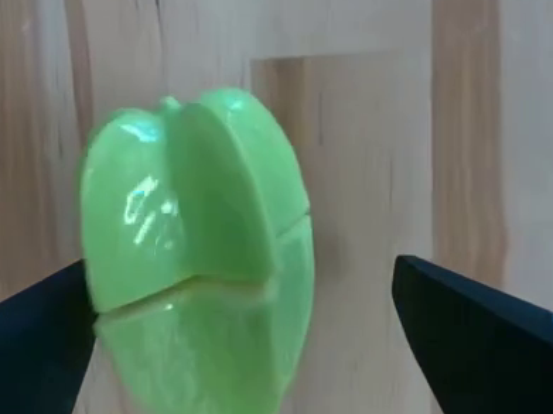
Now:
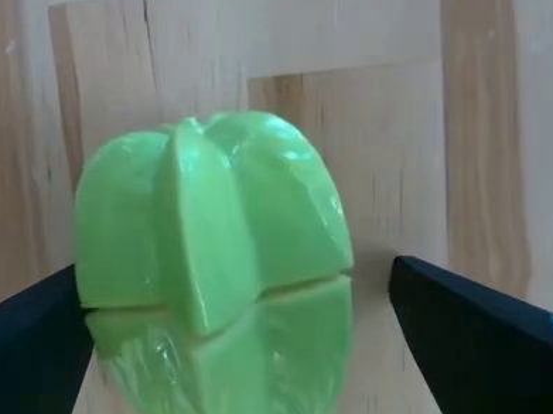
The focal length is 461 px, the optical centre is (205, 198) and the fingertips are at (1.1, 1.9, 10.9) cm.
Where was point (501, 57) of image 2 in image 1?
[485, 51]
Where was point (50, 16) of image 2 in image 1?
out of view
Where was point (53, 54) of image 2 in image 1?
[67, 33]
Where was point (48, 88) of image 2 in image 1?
[62, 65]
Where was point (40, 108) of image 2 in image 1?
[53, 84]
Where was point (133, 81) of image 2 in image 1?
[143, 61]
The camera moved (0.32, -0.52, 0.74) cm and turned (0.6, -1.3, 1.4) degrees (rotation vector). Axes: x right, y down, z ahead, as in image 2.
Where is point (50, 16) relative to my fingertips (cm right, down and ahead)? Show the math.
Same point in image 1: out of view, so can't triangulate
Depth: about 11.1 cm
Right of the camera = (x - centre x) * depth / focal length = (50 - 205) * 11.1 / 461 = -3.7 cm
Down from the camera = (y - centre y) * depth / focal length = (16 - 198) * 11.1 / 461 = -4.4 cm
From the fingertips = (right, down, depth) - fingertips = (-3.7, -4.4, 11.1) - (1.1, 1.9, 10.9) = (-4.8, -6.3, 0.2) cm
If I closed now, would that point be between the fingertips? no
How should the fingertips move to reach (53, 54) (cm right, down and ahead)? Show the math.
Same point in image 1: (67, 33)
Lens distortion: small
With the camera's turn undone = (67, 33) rotated by (-0.6, 1.3, -1.4) degrees = (75, 43)
Disparity in x = 75 - 53 = 22 px
Pixels from centre = 75 - 205 = -130 px
Depth = (focal length * move right - pixels from centre * move ahead) / disparity = (461 * 0.32 - (-130) * 0.74) / 22 = (147.52 - (-96.2)) / 22 = 243.72 / 22 = 11.1 cm
Right of the camera = (x - centre x) * depth / focal length = (53 - 205) * 11.1 / 461 = -3.7 cm
Down from the camera = (y - centre y) * depth / focal length = (54 - 198) * 11.1 / 461 = -3.5 cm
From the fingertips = (right, down, depth) - fingertips = (-3.7, -3.5, 11.1) - (1.1, 1.9, 10.9) = (-4.8, -5.4, 0.2) cm
If I closed now, would that point be between the fingertips? no
